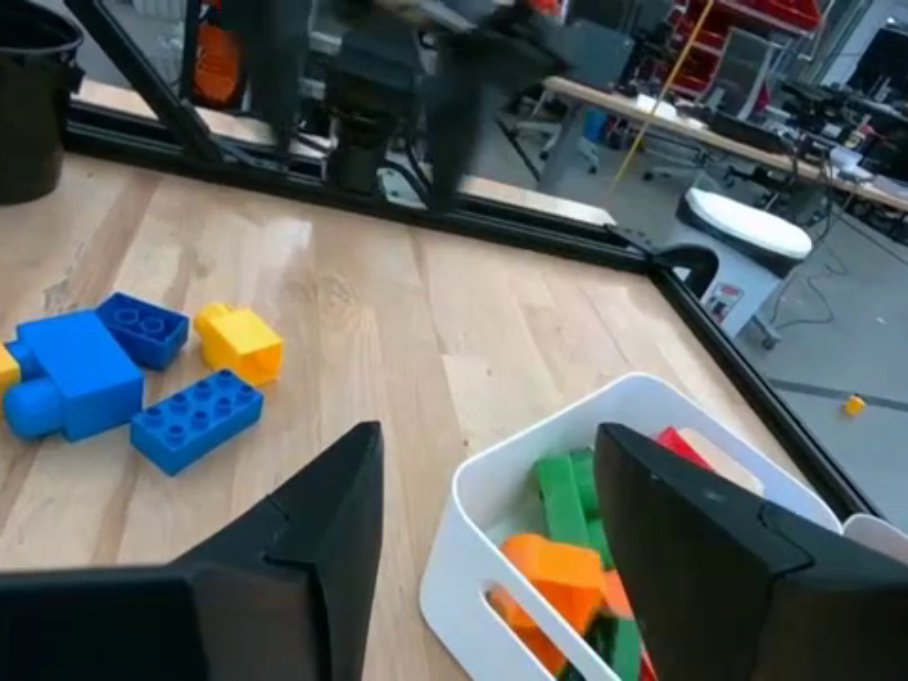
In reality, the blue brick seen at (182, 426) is 0.03 m wide.
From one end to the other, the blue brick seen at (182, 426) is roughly 0.06 m.
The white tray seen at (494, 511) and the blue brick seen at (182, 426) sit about 0.17 m from each other.
